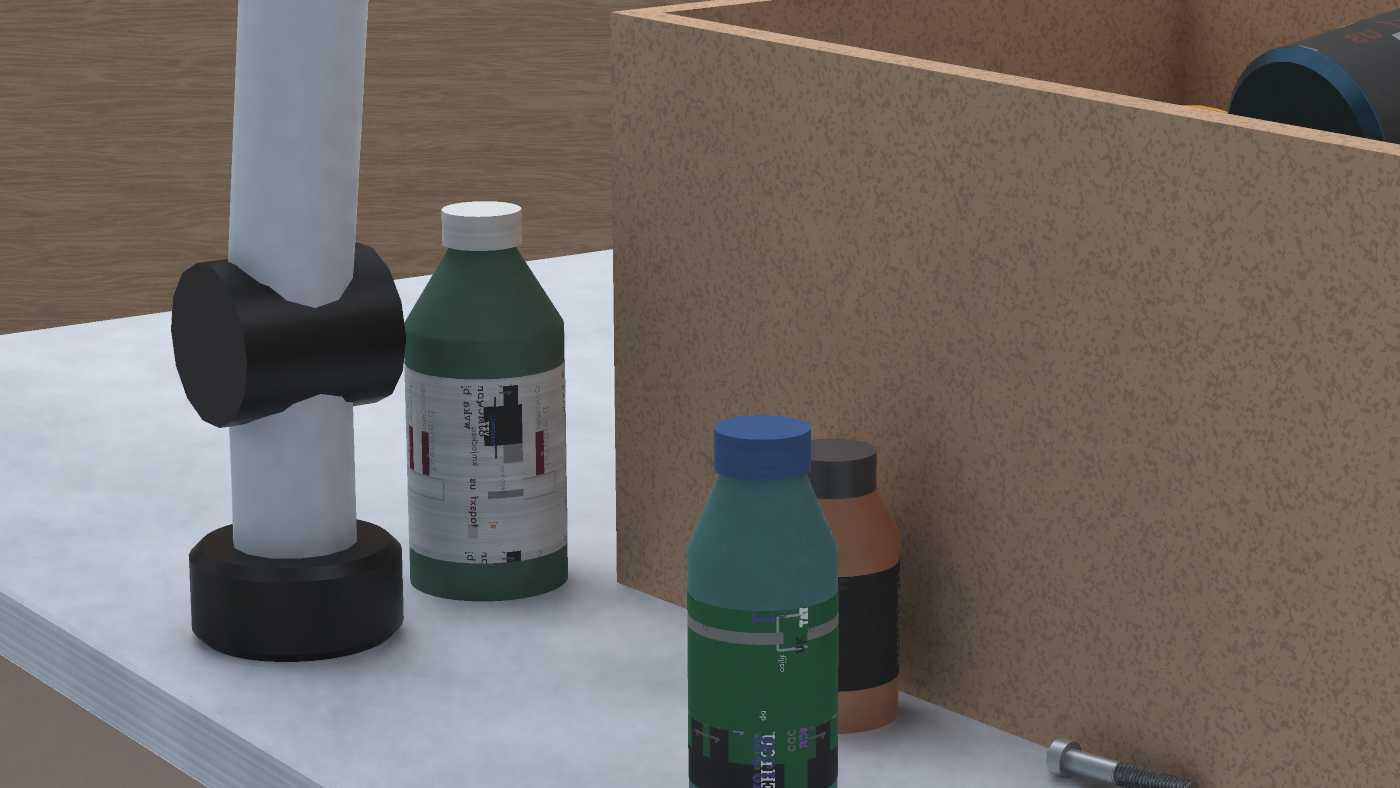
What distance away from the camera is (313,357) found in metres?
1.285

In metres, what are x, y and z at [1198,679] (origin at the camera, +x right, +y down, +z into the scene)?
(0.157, 0.090, 1.148)

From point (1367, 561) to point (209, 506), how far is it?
0.582 metres

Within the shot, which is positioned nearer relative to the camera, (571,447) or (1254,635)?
(1254,635)

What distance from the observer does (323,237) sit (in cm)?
127.7

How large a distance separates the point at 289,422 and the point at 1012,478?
267 millimetres

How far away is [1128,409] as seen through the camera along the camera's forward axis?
1155 mm

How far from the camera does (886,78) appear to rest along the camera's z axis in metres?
1.224

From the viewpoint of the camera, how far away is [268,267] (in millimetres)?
1279

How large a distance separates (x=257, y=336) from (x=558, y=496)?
161 mm

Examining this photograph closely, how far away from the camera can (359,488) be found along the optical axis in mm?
1530

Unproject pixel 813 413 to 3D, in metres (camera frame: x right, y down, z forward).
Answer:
(0.040, 0.007, 1.284)

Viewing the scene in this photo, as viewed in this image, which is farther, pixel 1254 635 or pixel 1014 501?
pixel 1014 501

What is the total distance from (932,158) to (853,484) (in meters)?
0.112

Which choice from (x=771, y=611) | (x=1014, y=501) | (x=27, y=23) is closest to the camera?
(x=771, y=611)

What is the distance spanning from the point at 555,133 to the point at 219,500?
9.440 feet

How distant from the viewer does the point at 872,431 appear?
1259 mm

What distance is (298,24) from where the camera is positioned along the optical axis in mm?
1245

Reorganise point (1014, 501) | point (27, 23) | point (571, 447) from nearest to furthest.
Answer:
point (1014, 501)
point (571, 447)
point (27, 23)

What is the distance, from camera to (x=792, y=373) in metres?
1.290

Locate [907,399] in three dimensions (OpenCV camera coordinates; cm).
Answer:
(7.1, 0.2, 124.1)

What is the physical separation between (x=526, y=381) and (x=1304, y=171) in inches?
14.81
